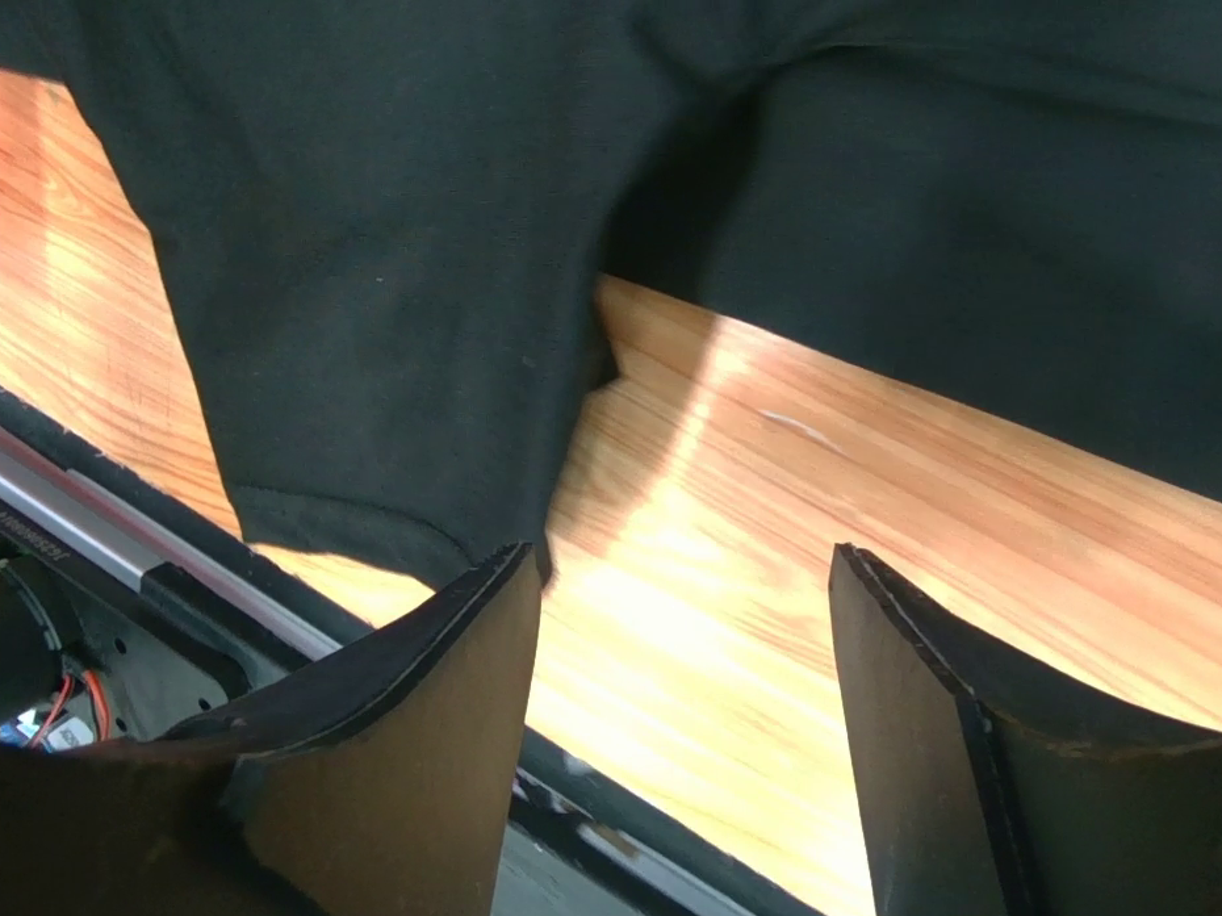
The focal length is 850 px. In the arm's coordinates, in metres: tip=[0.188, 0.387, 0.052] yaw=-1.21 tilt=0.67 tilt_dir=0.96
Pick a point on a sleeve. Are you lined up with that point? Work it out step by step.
Sleeve: pixel (347, 297)
Where the gripper would land if lowered straight down: (755, 494)
Offset right in the picture ~ -0.104 m
Offset up in the picture ~ 0.038 m
Picture right, in the arm's axes = (cos(yaw), sin(yaw)) = (cos(-1.21), sin(-1.21)) = (0.353, -0.936)
Picture up, in the arm's axes = (-sin(yaw), cos(yaw)) = (0.936, 0.353)
Move = offset right * picture right + offset up * picture up = -0.104 * (0.353, -0.936) + 0.038 * (0.936, 0.353) = (-0.001, 0.111) m
New position = tip + move = (0.188, 0.387) + (-0.001, 0.111) = (0.187, 0.498) m
Length of the move = sqrt((-0.001)**2 + 0.111**2) = 0.111 m
Lined up (within 0.02 m)? 0.111 >= 0.02, so no
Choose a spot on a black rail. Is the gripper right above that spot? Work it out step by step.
Black rail: pixel (151, 571)
Where the gripper would land if lowered straight down: (755, 494)
Offset right in the picture ~ -0.217 m
Offset up in the picture ~ -0.060 m
Picture right, in the arm's axes = (cos(yaw), sin(yaw)) = (cos(-1.21), sin(-1.21)) = (0.353, -0.936)
Picture up, in the arm's axes = (-sin(yaw), cos(yaw)) = (0.936, 0.353)
Move = offset right * picture right + offset up * picture up = -0.217 * (0.353, -0.936) + (-0.060) * (0.936, 0.353) = (-0.133, 0.182) m
New position = tip + move = (0.188, 0.387) + (-0.133, 0.182) = (0.055, 0.569) m
Length of the move = sqrt((-0.133)**2 + 0.182**2) = 0.225 m
Lined up (within 0.02 m)? 0.225 >= 0.02, so no
